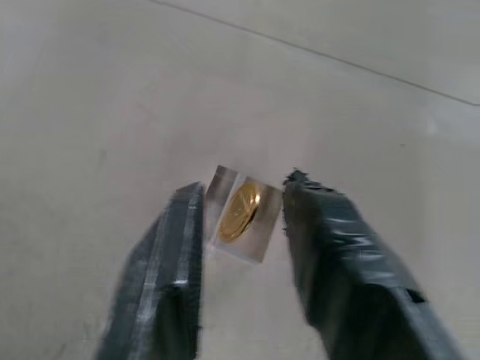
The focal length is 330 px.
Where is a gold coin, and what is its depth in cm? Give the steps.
Location: (244, 203)
Edges: (225, 242), (254, 184)
Size in pixels = √((254 - 225)² + (242 - 184)²) = 65 px
Real size ≈ 2.6 cm
Depth = focal length × real size / size in pixels = 330 × 2.6 / 65 = 13.2 cm
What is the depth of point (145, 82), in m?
0.160
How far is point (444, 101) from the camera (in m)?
0.174
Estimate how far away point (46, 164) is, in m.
0.138
